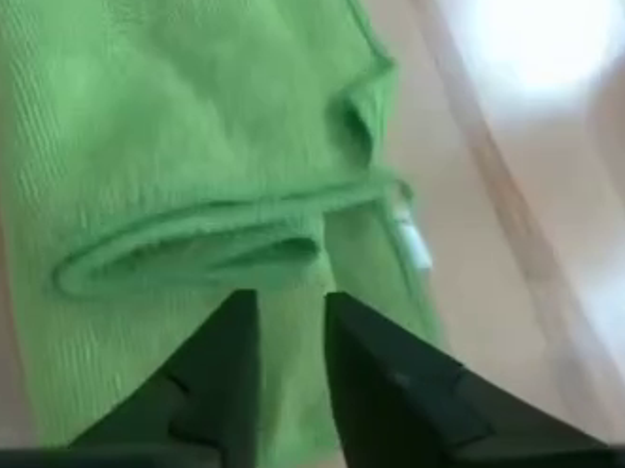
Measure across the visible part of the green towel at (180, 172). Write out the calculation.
Physical span ≈ 10.6 cm
Endpoints: (2, 202), (380, 140)
Span in pixels = √((380 - 2)² + (202 - 140)²) = 383 px
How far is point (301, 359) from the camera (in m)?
0.16
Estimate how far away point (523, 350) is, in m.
0.19
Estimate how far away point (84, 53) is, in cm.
15.9
